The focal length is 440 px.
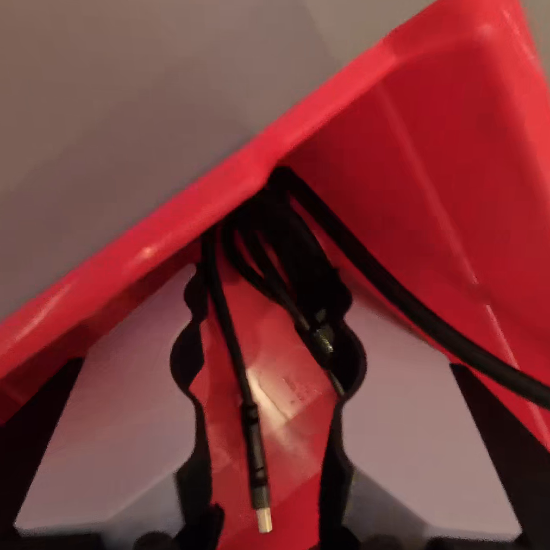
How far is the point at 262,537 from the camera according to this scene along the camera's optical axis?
187 millimetres

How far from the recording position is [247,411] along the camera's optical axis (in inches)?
6.59

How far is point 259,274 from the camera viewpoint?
0.507 ft

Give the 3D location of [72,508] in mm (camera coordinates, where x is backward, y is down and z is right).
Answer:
(-61, 35, -30)

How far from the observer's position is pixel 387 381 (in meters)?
0.087

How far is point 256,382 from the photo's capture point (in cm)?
17.3

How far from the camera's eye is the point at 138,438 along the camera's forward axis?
72mm

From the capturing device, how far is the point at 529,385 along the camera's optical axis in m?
0.085

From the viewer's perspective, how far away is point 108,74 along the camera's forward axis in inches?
5.32

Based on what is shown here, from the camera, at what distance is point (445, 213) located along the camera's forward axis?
0.095m
